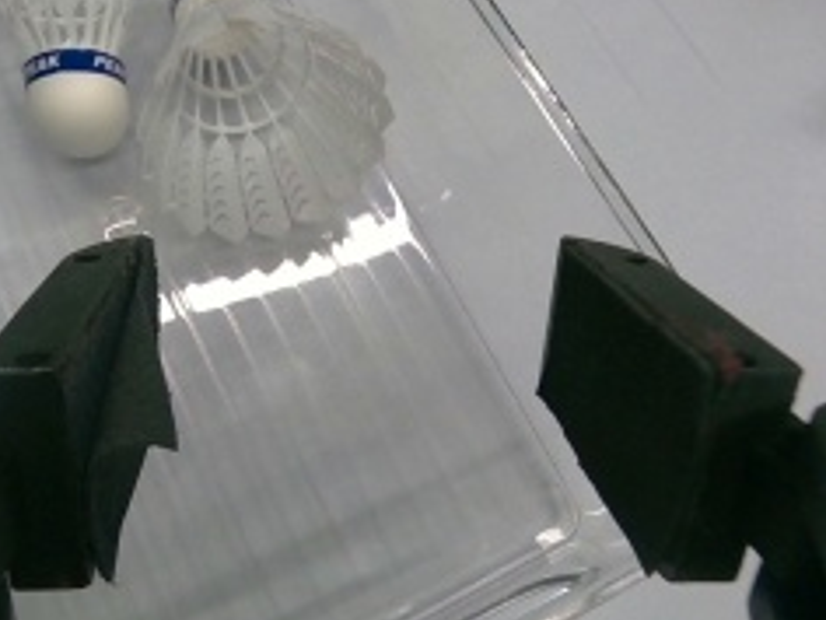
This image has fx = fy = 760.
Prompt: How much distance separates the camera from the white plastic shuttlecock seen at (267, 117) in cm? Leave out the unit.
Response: 21.4

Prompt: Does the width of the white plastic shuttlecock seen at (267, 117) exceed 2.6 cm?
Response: yes

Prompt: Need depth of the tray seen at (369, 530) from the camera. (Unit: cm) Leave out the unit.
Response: 18.8

